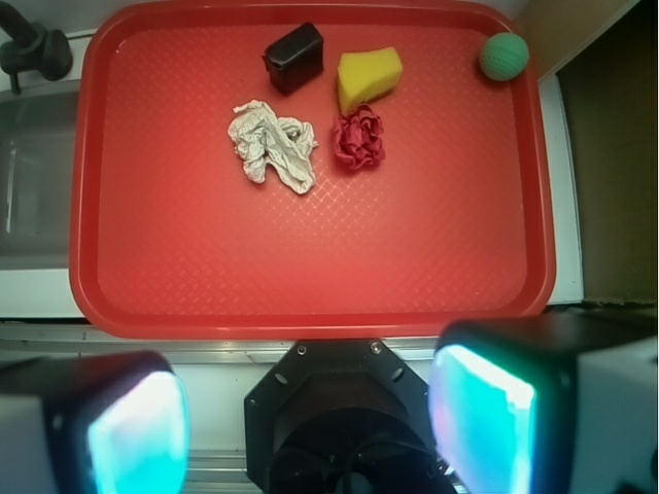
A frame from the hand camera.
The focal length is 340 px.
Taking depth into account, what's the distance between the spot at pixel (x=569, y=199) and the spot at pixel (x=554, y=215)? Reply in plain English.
Best guess: 0.024 meters.
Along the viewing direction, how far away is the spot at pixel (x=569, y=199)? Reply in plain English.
Around 0.309 meters.
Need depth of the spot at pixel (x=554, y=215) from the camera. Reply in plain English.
The camera is 0.307 meters from the spot at pixel (x=554, y=215).
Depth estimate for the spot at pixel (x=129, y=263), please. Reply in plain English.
Close to 0.289 meters.
